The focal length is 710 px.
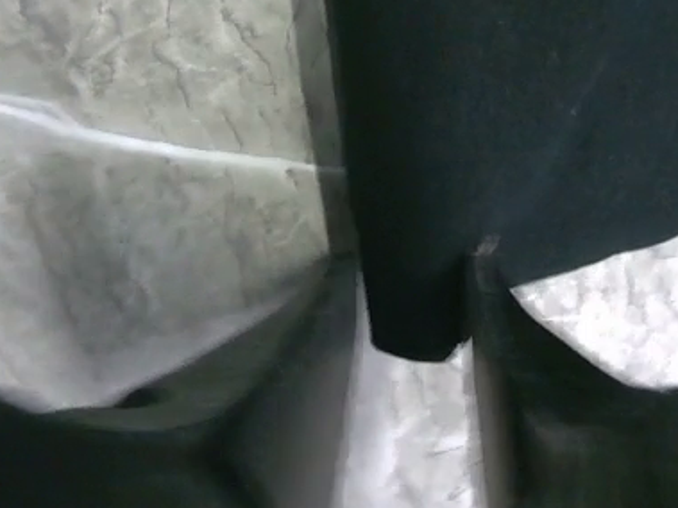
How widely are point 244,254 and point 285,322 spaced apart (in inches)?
1.52

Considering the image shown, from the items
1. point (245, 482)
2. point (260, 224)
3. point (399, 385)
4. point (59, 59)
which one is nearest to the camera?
point (245, 482)

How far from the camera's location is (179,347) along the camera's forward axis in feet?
0.486

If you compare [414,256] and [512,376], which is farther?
[414,256]

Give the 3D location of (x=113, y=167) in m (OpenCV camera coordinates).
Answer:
(-0.038, -0.015, 0.126)

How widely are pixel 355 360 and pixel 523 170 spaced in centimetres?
5.9

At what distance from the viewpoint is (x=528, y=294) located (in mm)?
183

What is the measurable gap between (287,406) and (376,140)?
69 millimetres

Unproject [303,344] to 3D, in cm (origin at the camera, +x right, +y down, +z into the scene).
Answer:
(-0.5, 1.2, 10.0)

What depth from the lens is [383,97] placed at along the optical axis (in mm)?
135

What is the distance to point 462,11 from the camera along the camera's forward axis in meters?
0.132

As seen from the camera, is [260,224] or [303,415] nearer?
[303,415]

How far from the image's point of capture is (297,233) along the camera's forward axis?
0.146 metres

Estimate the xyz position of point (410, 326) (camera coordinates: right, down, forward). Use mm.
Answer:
(17, 17, 165)

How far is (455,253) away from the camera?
158 millimetres

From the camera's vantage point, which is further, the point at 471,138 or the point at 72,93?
the point at 471,138

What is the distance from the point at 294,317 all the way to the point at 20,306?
0.052 m

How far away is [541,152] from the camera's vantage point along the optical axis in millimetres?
154

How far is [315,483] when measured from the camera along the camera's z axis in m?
0.104

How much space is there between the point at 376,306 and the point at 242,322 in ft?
0.098

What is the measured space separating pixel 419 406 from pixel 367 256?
0.052 m

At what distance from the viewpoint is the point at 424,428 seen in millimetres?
190

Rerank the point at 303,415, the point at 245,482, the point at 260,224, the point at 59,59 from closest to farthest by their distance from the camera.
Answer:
the point at 245,482 < the point at 303,415 < the point at 59,59 < the point at 260,224
